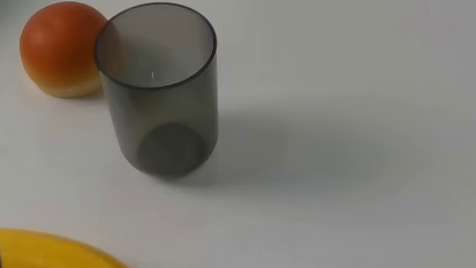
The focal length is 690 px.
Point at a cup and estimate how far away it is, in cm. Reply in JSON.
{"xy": [153, 50], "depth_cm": 43.0}
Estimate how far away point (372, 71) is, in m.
0.511
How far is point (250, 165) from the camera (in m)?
0.453
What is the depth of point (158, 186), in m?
0.441
